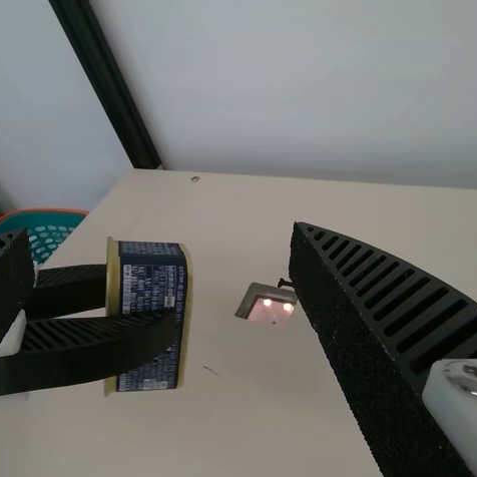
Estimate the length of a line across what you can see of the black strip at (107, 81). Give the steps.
True size ≈ 5.6 cm
Endpoints: (94, 88), (122, 74)
Size in the image = √((122 − 94)² + (88 − 74)²) = 31 px
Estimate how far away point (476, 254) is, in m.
0.40
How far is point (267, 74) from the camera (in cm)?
54.4
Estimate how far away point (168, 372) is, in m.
0.25
